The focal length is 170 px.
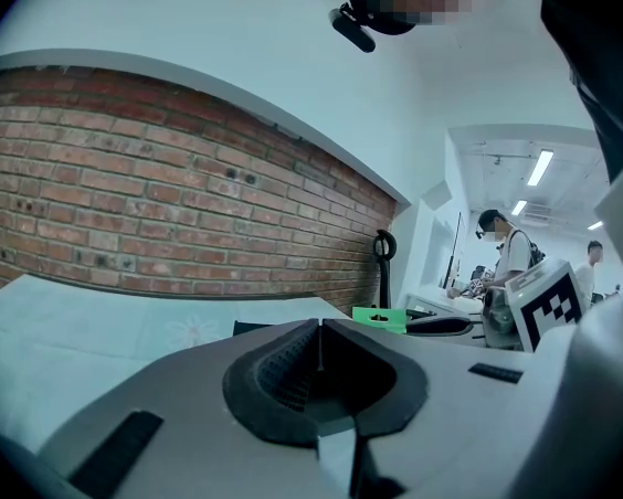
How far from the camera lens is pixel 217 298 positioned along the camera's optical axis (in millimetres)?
540

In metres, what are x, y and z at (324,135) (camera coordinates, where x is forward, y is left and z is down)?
(0.524, -0.043, -0.413)

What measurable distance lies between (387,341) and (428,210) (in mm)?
1436

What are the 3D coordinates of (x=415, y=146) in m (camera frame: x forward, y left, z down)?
(0.956, -0.757, -0.745)

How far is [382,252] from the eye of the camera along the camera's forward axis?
89.8 centimetres

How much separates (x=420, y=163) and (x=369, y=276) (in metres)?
0.913

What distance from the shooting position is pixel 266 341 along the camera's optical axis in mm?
83

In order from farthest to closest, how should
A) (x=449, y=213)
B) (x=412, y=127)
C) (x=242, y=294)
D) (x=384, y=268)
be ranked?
(x=449, y=213) > (x=412, y=127) > (x=384, y=268) > (x=242, y=294)

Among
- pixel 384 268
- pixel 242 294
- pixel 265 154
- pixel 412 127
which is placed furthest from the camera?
pixel 412 127

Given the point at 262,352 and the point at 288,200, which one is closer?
the point at 262,352

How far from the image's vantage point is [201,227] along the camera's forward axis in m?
0.486

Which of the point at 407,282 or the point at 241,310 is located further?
the point at 407,282

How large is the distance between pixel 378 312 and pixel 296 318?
0.423 meters

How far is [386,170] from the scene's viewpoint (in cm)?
78.4

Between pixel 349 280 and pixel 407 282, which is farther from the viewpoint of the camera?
pixel 407 282

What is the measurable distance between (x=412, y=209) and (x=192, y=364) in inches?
51.72

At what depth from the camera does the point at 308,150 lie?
2.113 ft

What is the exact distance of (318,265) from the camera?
823 millimetres

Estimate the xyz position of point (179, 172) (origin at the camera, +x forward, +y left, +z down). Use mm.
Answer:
(405, 405, -226)

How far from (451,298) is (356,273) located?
0.983m

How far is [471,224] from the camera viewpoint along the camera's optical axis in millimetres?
3861

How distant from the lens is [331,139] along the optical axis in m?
0.545

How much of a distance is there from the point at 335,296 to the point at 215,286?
2.095ft
